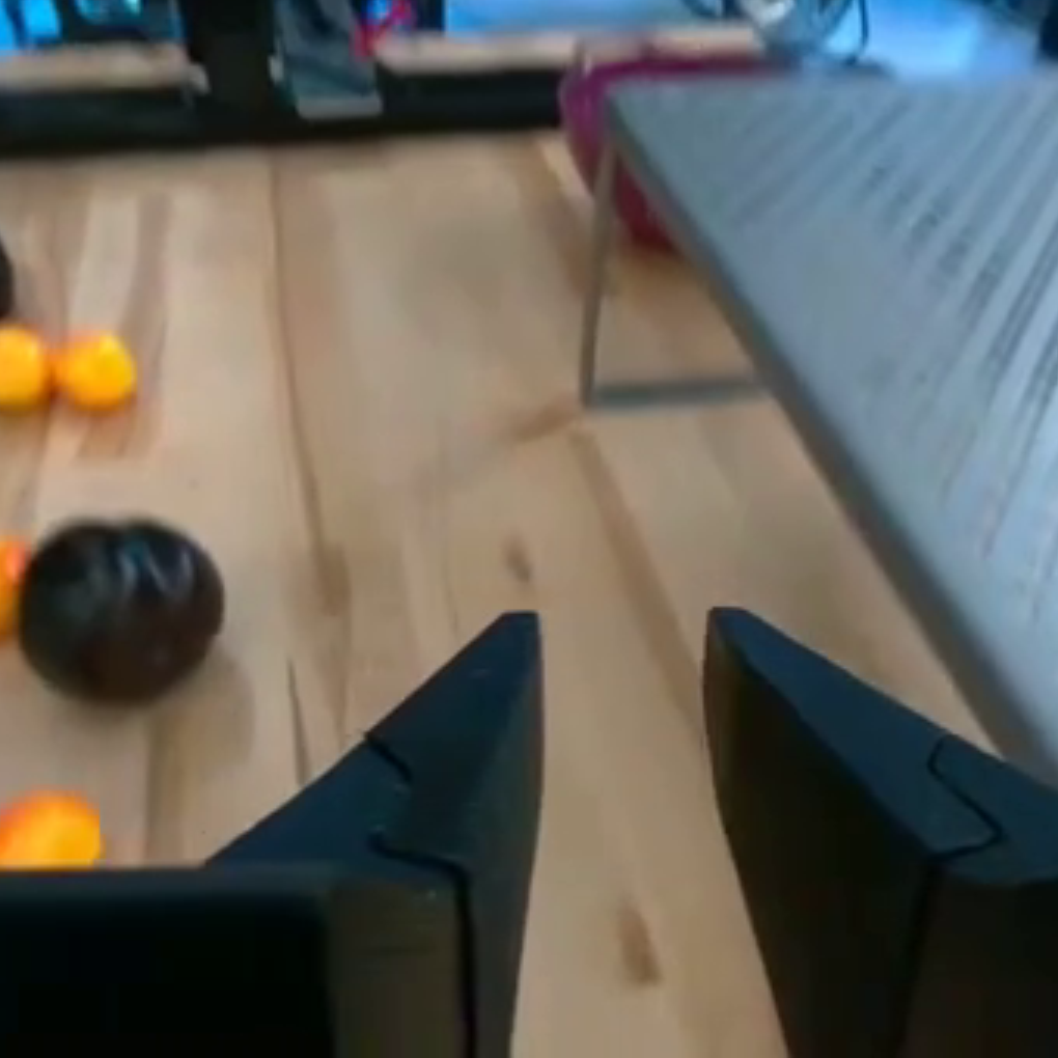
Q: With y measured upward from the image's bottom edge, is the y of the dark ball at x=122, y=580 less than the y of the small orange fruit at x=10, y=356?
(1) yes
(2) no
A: 1
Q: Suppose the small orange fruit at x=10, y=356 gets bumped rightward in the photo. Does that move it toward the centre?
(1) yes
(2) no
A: 1
